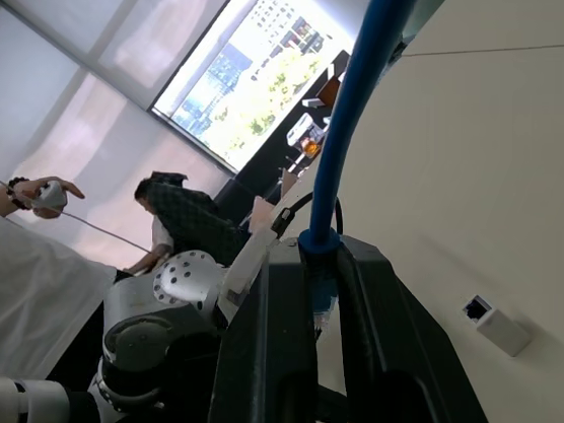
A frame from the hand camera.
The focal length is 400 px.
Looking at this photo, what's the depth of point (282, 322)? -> 65 mm
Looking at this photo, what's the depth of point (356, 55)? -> 65 mm
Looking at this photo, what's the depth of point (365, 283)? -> 74 mm
